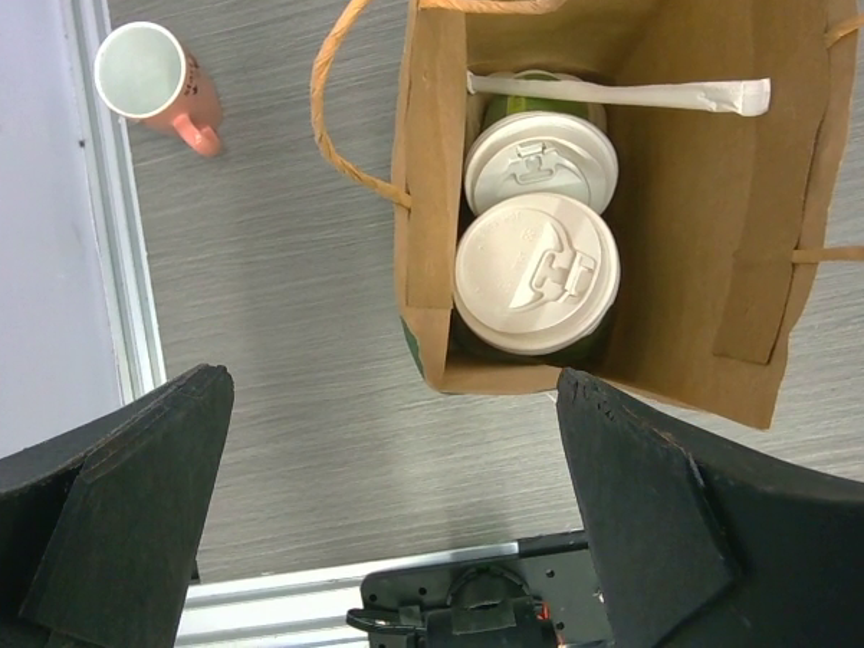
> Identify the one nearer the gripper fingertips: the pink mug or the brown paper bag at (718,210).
The brown paper bag
